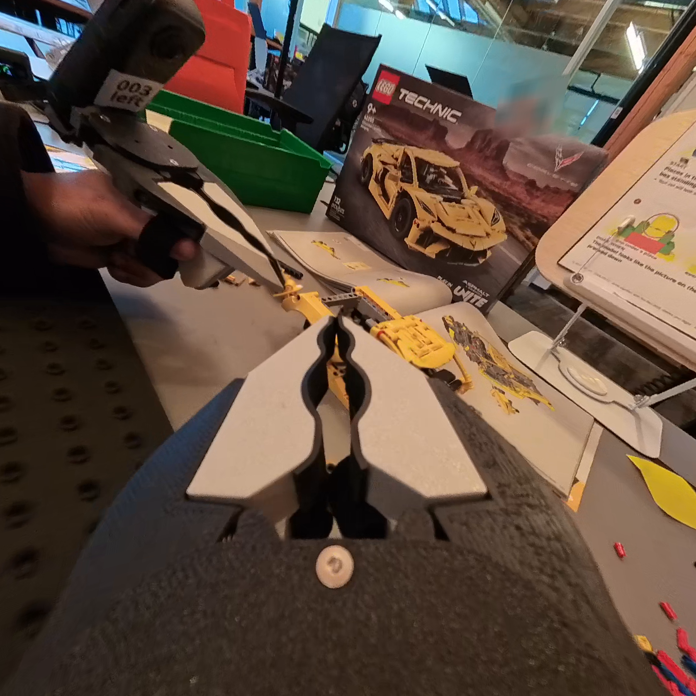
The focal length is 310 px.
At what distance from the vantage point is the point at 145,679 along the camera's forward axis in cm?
3.8

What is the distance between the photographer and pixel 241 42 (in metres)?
0.849

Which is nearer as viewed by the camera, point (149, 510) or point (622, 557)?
point (149, 510)

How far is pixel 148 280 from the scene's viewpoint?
10.22 inches

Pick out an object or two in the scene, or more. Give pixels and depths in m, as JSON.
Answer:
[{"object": "model", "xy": [411, 338], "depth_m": 0.278}]

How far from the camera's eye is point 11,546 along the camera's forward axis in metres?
0.123

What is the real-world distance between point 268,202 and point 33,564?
57.8 cm

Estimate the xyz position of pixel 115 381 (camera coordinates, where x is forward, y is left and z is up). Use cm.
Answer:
(19.6, 15.1, -2.1)

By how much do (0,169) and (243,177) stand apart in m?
0.382

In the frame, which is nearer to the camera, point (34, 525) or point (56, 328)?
point (34, 525)

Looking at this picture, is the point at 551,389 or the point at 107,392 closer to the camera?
the point at 107,392

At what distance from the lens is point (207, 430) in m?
0.077

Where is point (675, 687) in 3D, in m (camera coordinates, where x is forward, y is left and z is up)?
(0.198, -0.204, -0.212)

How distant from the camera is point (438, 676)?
0.128 ft

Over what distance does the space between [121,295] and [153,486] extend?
28.5 cm

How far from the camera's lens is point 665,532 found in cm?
31.0

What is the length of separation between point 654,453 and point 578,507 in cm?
21.7

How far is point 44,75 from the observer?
0.681 m
